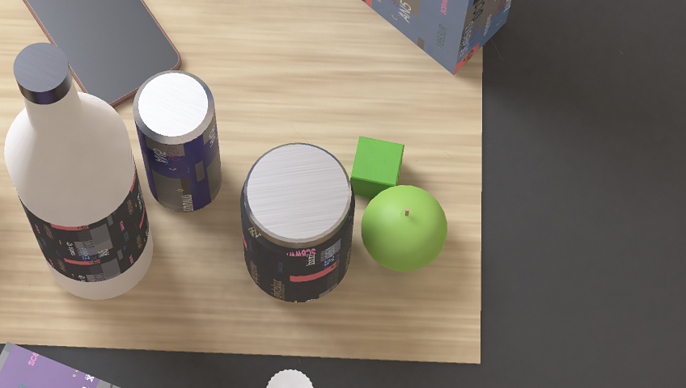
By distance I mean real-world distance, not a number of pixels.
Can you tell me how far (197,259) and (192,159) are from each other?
0.105 m

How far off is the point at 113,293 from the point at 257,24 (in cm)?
23.6

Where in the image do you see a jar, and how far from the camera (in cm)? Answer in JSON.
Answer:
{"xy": [297, 221], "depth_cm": 109.2}

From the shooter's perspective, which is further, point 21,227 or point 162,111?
point 21,227

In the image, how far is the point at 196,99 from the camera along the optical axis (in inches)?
43.77

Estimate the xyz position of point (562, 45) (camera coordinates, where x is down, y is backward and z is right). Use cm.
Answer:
(-11.1, -128.4, 16.5)

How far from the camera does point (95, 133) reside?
100.5 cm

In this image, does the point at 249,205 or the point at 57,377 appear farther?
the point at 57,377

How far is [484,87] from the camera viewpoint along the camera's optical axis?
1.270 metres

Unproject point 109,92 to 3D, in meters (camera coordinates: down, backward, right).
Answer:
(-0.074, -1.250, -0.170)

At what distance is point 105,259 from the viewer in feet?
3.702

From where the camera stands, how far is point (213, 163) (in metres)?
1.173

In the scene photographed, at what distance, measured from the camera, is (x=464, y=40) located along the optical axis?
1.224 m

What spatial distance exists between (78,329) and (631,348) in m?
0.388

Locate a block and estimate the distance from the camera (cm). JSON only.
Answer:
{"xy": [375, 166], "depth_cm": 120.7}

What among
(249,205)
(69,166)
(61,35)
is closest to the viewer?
(69,166)

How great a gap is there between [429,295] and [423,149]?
0.112 m

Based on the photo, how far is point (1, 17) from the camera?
1278 millimetres

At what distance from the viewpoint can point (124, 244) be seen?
1126mm
